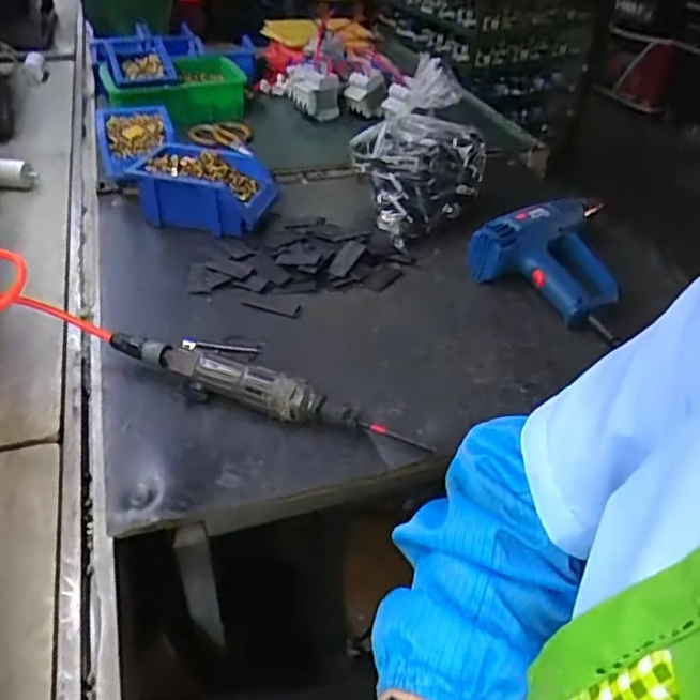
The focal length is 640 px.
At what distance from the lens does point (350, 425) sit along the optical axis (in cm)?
58.7

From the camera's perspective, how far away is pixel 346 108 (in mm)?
1213

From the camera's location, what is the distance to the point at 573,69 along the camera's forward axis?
7.804 feet

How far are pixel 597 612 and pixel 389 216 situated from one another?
0.692 m

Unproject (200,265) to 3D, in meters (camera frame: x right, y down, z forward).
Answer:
(-0.188, -0.106, 0.807)

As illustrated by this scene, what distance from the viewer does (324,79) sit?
1.166 meters

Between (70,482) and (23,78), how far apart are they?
3.564 feet

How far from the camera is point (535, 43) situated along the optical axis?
7.652ft

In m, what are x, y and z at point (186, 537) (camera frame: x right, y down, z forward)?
(-0.140, 0.161, 0.552)

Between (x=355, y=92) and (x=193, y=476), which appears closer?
(x=193, y=476)

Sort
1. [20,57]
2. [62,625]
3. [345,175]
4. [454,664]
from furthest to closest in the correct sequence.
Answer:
[20,57] > [345,175] > [62,625] > [454,664]

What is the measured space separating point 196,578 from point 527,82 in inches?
87.45

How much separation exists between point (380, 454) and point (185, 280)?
0.353 meters

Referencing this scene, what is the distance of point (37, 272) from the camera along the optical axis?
0.795 meters

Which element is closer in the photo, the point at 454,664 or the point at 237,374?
the point at 454,664

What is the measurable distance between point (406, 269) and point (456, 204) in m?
0.128

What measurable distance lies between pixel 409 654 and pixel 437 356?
422 millimetres

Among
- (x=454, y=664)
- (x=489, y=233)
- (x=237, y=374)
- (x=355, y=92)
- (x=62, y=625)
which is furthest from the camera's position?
(x=355, y=92)

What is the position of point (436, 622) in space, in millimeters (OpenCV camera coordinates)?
(42, 133, 313)

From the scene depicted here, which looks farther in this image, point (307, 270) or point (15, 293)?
point (307, 270)

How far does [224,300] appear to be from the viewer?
76.3cm

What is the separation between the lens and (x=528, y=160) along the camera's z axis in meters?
1.120

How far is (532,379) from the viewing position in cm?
66.1
